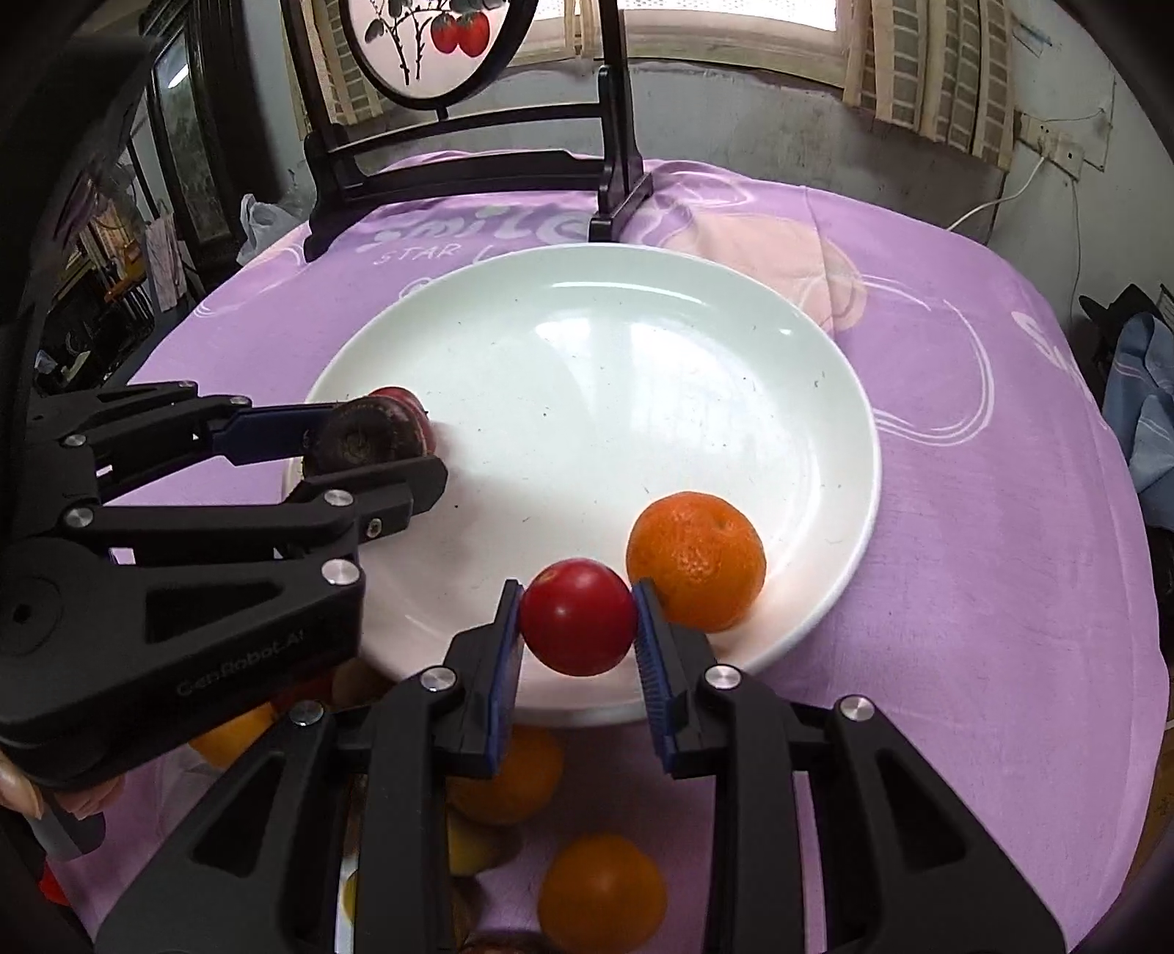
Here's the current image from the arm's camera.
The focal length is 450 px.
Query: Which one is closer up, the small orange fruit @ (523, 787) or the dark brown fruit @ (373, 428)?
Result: the small orange fruit
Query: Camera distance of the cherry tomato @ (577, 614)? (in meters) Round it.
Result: 0.10 meters
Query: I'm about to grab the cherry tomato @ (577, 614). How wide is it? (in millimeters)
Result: 28 millimeters
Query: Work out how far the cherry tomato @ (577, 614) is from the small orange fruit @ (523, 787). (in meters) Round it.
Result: 0.05 meters
